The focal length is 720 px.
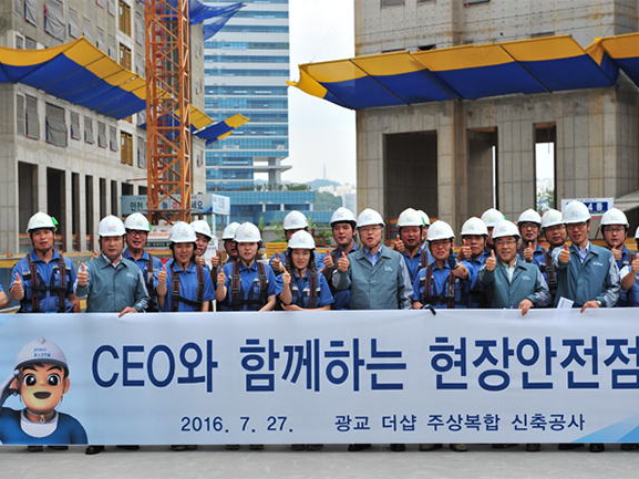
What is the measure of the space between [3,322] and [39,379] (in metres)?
0.66

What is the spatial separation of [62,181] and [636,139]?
34834mm

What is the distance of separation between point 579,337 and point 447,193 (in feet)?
99.1

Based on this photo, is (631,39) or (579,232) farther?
(631,39)

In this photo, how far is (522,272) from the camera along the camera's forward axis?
23.8 feet

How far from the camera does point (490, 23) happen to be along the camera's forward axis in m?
35.5

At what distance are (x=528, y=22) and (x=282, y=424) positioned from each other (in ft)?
105

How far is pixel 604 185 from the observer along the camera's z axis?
108ft

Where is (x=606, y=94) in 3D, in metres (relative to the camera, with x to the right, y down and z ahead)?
(13.33, -6.74, 32.98)

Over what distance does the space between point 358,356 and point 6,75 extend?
37.4m

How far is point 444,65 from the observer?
108 ft

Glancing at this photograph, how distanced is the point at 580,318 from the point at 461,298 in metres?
1.33

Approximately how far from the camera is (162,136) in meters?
56.1

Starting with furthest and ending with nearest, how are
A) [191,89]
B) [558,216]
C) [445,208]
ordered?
1. [191,89]
2. [445,208]
3. [558,216]

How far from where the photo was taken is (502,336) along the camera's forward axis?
677cm

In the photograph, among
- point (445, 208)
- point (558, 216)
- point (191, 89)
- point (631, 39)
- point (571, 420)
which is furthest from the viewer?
point (191, 89)

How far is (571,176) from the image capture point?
33911 mm

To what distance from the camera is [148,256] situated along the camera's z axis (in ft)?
29.1

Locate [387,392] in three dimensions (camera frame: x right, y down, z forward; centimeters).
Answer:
(64, 146, 682)

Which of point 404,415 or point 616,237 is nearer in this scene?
point 404,415

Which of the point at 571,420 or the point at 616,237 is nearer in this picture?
the point at 571,420

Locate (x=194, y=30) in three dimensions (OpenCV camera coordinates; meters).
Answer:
(-13.10, -21.92, 75.23)

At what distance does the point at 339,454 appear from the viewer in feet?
22.3
